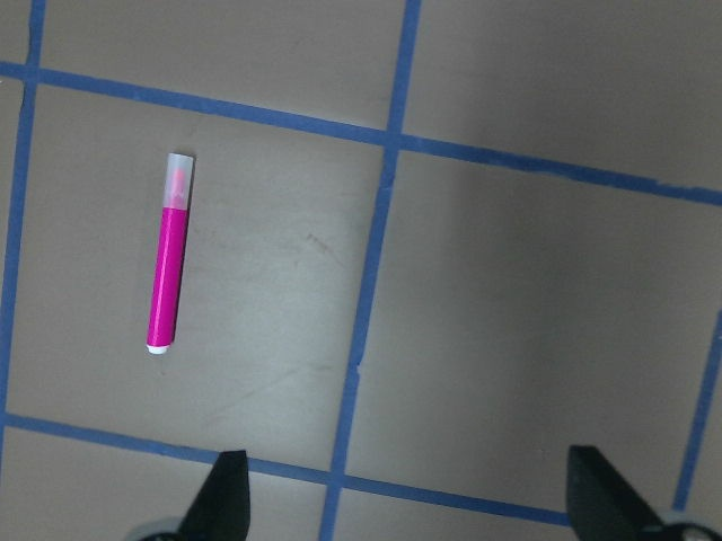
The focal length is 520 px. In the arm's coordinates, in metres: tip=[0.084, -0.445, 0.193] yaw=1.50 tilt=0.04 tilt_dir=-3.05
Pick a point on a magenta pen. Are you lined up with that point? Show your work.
Magenta pen: pixel (174, 222)
Where the gripper would land: (386, 333)
Error right in the picture ~ -0.138 m
Error up in the picture ~ 0.078 m
Picture right, in the arm's axes = (cos(yaw), sin(yaw)) = (cos(1.50), sin(1.50)) = (0.071, 0.997)
Picture up, in the arm's axes = (-sin(yaw), cos(yaw)) = (-0.997, 0.071)
Move = error right * picture right + error up * picture up = -0.138 * (0.071, 0.997) + 0.078 * (-0.997, 0.071) = (-0.088, -0.132) m
Goal = tip + move = (0.084, -0.445) + (-0.088, -0.132) = (-0.004, -0.577) m
Distance to move = sqrt((-0.088)**2 + (-0.132)**2) = 0.159 m
Lined up (within 0.02 m)? 0.159 >= 0.02, so no
